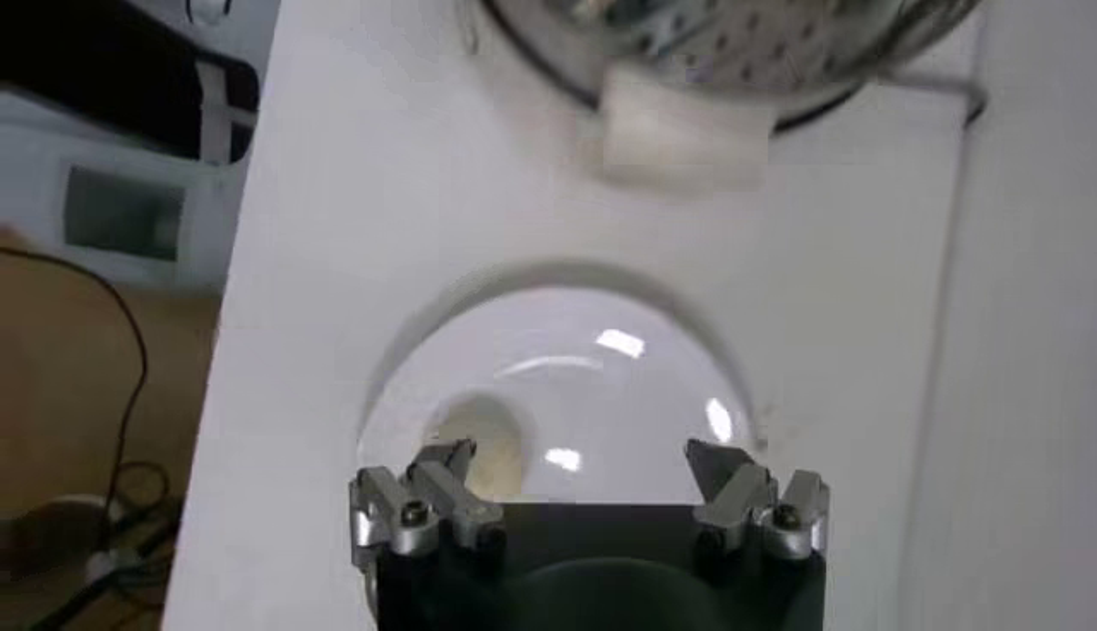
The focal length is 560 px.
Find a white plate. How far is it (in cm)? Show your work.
Location: (561, 364)
Opposite edges: (387, 387), (741, 401)
Span in the image = √((741 − 387)² + (401 − 387)²) = 354 px
Real span ≈ 27.5 cm
Depth = focal length × real span ÷ span in the image = 560 × 27.5 ÷ 354 = 43.5 cm
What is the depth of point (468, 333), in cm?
41.8
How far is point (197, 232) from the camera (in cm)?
88.1
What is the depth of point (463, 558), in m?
0.141
